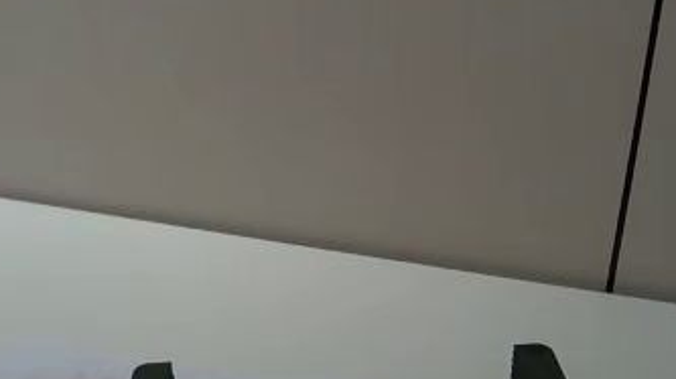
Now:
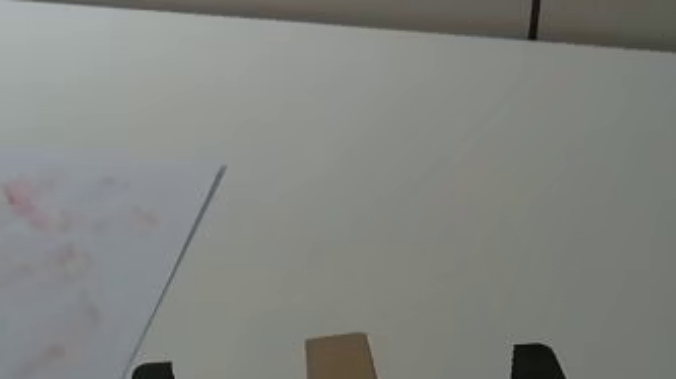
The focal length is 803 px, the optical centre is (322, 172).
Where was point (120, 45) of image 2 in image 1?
[253, 272]
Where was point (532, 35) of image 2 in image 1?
[609, 288]
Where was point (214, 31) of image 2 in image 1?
[334, 264]
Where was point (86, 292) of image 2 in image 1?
out of view
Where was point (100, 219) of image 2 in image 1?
out of view
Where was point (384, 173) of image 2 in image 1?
out of view
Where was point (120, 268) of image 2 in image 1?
out of view
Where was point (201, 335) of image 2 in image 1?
out of view
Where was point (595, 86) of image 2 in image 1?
[675, 339]
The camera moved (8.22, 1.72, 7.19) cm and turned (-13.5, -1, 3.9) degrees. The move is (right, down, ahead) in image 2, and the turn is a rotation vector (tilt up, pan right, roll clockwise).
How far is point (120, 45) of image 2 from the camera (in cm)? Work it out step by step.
Same point in image 1: (253, 272)
Lens distortion: small
With the camera's turn undone = (253, 272) rotated by (13.5, 1, -3.9) degrees = (268, 86)
Shift in x = 268 - 120 = 148 px
Pixels from centre = 268 - 322 = -54 px
Depth = (focal length · move right - pixels from centre · move ahead) / shift = (803 · 8.22 - (-54) · 7.19) / 148 = (6600.66 - (-388.26)) / 148 = 6988.92 / 148 = 47.2 cm
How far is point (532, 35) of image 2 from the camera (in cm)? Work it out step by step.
Same point in image 1: (609, 288)
Lens distortion: small
With the camera's turn undone = (609, 288) rotated by (13.5, 1, -3.9) degrees = (625, 78)
Shift in x = 625 - 532 = 93 px
Pixels from centre = 625 - 322 = 303 px
Depth = (focal length · move right - pixels from centre · move ahead) / shift = (803 · 8.22 - 303 · 7.19) / 93 = (6600.66 - 2178.57) / 93 = 4422.09 / 93 = 47.5 cm
